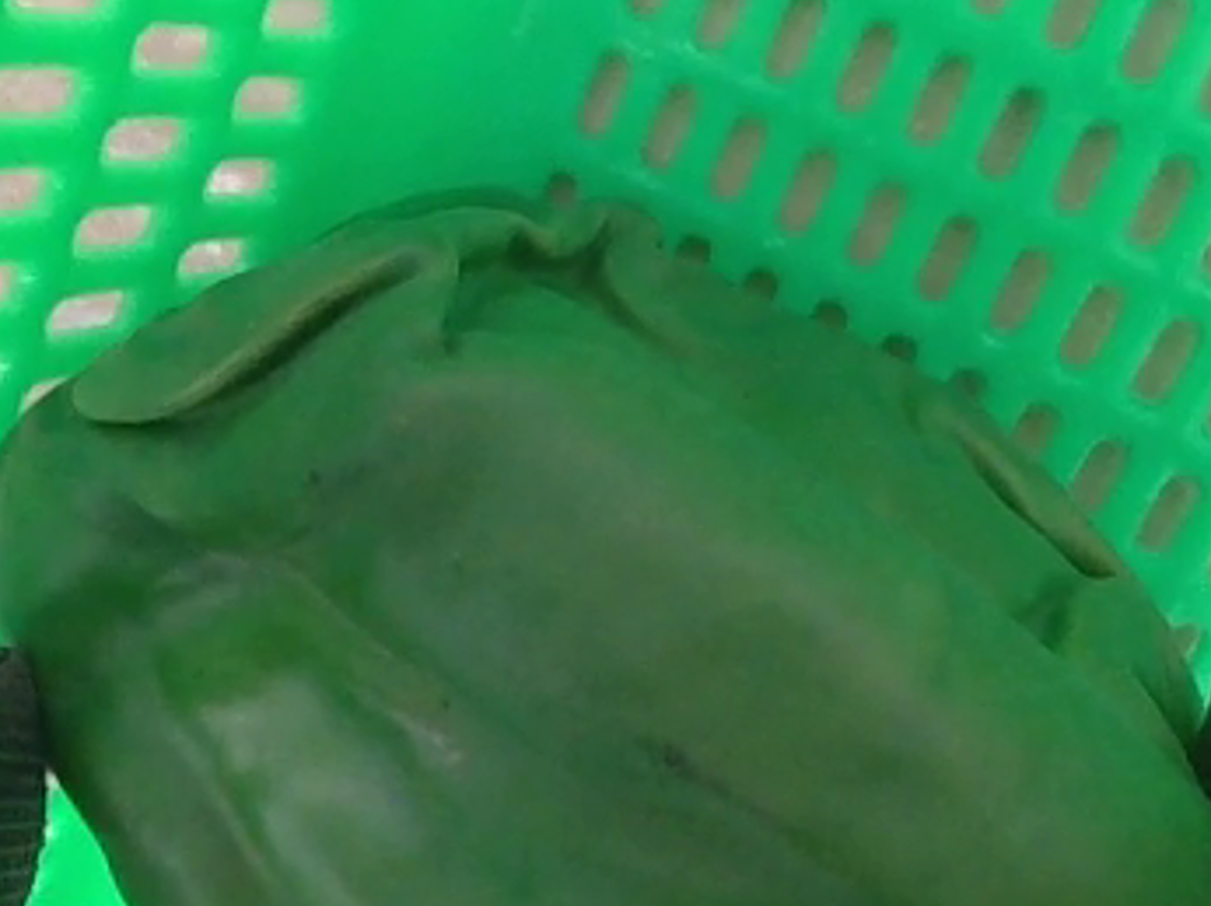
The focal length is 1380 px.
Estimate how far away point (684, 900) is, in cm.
8.7
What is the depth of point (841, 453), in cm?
12.0
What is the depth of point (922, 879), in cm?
8.5
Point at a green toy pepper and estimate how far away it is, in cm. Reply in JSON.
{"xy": [614, 711], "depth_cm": 8.9}
